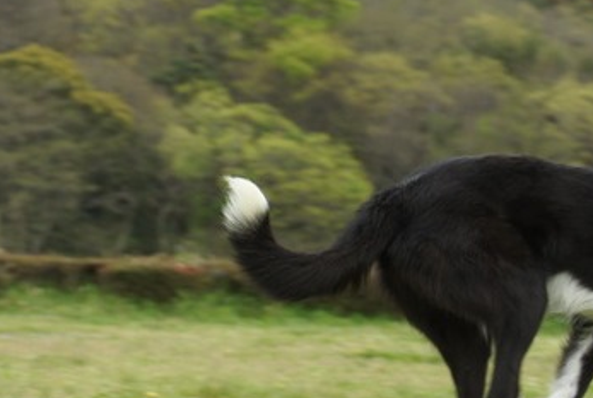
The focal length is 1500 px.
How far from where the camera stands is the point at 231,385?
1012cm

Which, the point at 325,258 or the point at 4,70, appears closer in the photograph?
the point at 325,258

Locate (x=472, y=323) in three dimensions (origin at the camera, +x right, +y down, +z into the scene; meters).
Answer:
(0.78, 0.55, 6.73)

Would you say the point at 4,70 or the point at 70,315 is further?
the point at 4,70

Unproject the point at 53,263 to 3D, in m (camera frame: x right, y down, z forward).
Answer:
(-3.13, 0.84, 19.31)

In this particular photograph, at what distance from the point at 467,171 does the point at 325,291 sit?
85 cm

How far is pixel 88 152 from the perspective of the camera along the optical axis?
3005 cm

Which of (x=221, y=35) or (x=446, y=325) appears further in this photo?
(x=221, y=35)

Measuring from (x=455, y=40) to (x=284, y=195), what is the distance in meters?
8.78

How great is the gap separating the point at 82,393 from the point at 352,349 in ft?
15.0

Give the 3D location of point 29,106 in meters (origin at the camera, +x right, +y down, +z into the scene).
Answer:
(-5.32, -1.84, 29.88)

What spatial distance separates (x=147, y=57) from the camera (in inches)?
1325

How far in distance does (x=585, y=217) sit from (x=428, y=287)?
2.86ft

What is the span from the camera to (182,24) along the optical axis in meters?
34.5

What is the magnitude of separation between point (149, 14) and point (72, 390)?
26.2 metres

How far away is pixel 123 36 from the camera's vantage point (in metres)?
34.4

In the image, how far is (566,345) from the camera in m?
7.53

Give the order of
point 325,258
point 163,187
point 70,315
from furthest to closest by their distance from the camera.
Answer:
1. point 163,187
2. point 70,315
3. point 325,258

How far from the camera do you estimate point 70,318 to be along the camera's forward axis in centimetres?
1731

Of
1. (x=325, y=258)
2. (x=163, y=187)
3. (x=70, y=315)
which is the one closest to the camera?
(x=325, y=258)

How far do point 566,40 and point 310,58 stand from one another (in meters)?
8.06

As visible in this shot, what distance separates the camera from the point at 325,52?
106 ft

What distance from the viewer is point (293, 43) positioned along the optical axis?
32.4 m
